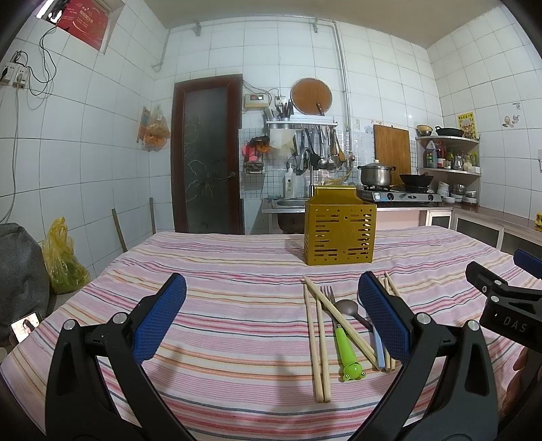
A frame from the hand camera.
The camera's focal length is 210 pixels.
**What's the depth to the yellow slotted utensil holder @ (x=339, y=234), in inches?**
Maybe 17 inches.

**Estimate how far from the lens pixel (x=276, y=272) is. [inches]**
16 inches.

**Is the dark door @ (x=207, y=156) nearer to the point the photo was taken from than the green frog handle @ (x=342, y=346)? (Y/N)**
N

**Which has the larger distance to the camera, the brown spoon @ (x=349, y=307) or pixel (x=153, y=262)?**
It's pixel (x=153, y=262).

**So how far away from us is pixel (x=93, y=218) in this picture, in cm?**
Pixel (x=93, y=218) sits about 96 centimetres away.

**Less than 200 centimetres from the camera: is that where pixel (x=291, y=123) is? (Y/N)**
Y

